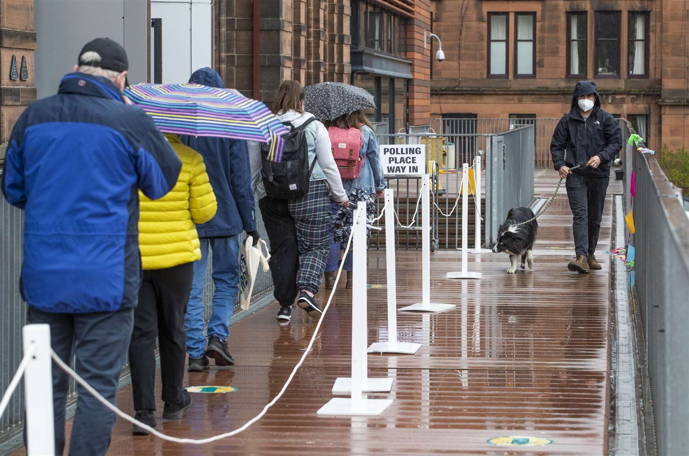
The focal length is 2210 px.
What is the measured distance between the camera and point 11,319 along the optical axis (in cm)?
1205

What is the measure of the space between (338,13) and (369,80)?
10482 millimetres

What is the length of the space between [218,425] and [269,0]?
22.0 metres

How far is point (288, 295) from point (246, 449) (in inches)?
296

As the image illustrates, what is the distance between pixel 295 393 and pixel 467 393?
3.61 feet

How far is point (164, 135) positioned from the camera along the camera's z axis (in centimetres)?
1296

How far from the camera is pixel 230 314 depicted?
50.9 ft

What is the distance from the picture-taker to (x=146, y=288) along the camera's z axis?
466 inches

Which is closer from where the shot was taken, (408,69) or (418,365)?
(418,365)

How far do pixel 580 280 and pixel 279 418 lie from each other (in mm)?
12070

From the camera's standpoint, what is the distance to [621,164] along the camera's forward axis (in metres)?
70.1

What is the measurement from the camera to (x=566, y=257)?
29109mm

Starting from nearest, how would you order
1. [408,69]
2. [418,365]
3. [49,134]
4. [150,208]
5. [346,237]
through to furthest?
[49,134], [150,208], [418,365], [346,237], [408,69]

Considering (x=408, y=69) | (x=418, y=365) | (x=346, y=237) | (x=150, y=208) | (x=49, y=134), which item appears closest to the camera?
(x=49, y=134)

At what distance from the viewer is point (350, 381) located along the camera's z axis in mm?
14508

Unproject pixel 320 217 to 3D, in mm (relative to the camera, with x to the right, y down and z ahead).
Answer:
(-197, -90, 18406)

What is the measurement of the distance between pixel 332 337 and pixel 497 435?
236 inches

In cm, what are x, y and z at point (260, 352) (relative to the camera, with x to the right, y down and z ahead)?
(-64, 94, 1675)

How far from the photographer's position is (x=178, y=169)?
1013 cm

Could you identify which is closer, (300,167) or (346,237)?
(300,167)

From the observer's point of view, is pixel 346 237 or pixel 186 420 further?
pixel 346 237

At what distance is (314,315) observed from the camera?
1906 cm

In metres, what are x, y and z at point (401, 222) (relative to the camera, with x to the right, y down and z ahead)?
(0.91, -0.08, 35.53)
